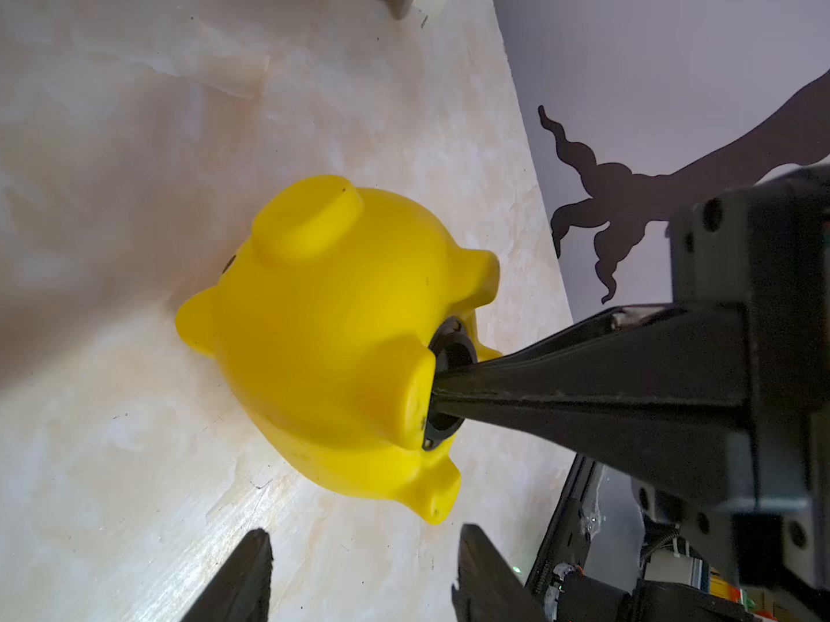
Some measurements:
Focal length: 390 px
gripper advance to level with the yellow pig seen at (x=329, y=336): 3.6cm
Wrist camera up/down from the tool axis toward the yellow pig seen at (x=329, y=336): up
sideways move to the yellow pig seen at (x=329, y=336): left 0.9cm
